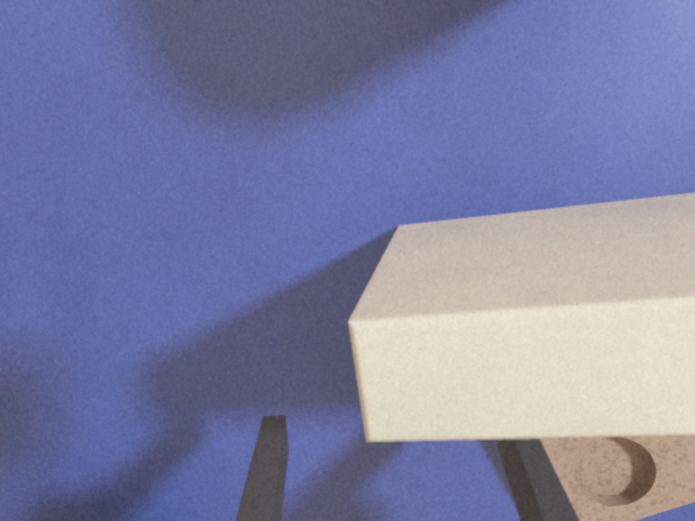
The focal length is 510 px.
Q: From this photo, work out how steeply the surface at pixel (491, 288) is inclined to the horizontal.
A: 90 degrees
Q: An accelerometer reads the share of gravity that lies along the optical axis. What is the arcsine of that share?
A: 73 degrees
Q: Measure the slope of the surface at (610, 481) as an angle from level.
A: 0 degrees
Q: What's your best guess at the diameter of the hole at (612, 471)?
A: 2.2 cm
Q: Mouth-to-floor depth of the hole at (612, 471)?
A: 0.5 cm
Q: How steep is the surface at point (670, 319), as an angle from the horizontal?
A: 0 degrees
